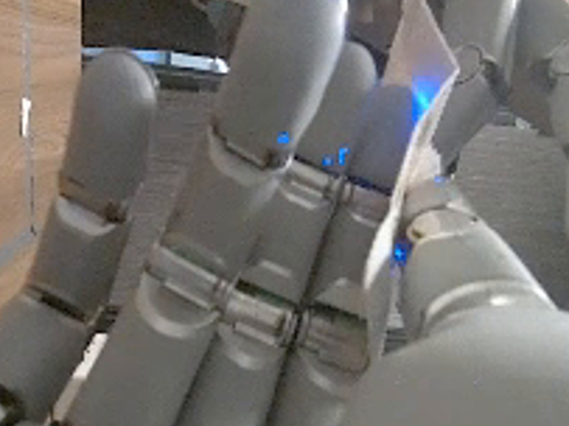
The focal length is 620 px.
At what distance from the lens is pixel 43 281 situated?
0.113m

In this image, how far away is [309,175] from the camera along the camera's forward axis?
117 millimetres

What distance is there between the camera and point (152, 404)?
0.314 feet

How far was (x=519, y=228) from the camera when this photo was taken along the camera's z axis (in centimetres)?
260.3

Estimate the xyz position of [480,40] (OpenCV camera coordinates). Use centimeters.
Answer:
(6.0, -4.7, 20.7)

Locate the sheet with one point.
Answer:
(424, 91)

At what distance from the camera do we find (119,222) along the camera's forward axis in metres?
0.121

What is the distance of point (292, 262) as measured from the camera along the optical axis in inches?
4.51

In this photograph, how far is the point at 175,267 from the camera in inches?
4.18

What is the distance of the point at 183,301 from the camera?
10.6 centimetres
